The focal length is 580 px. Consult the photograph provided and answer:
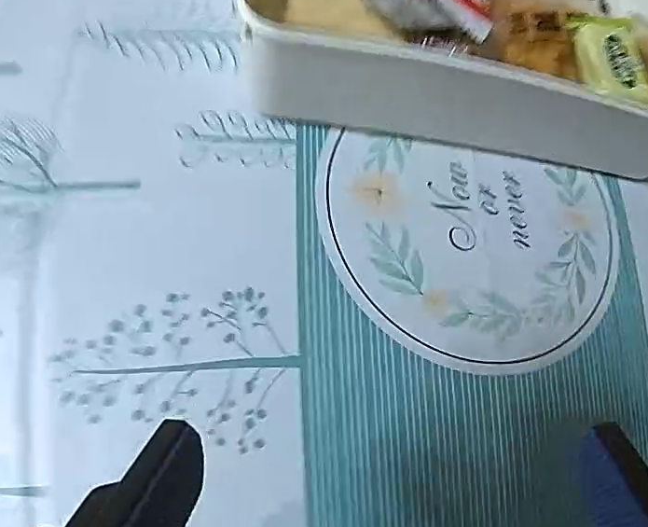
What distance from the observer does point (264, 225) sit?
0.33 m

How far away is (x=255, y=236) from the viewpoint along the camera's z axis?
32.4 centimetres

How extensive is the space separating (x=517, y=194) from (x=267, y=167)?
0.544ft

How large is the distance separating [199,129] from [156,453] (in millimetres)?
275

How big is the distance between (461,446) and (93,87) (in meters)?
0.31

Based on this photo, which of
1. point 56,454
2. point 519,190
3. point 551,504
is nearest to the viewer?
point 56,454

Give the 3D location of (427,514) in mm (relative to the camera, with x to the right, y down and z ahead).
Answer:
(54, 137, 289)

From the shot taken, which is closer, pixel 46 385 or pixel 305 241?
pixel 46 385

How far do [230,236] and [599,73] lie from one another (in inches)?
9.41

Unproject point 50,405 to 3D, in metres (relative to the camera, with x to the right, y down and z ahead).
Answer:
(-0.146, 0.073, 0.273)

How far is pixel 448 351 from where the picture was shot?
12.70 inches

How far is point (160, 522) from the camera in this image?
0.09 metres

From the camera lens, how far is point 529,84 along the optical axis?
281 mm

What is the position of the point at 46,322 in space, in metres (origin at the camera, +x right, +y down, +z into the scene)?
(-0.152, 0.031, 0.287)

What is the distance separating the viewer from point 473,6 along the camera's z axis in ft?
0.91

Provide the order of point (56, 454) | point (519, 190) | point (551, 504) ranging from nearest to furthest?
point (56, 454) → point (551, 504) → point (519, 190)

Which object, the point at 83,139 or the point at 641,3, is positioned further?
the point at 641,3

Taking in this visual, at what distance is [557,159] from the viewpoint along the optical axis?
373 mm

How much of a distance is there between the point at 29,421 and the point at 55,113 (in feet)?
0.61

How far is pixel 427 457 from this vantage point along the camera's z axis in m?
0.30

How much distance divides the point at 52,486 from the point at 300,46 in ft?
0.84

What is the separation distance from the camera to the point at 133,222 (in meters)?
0.31
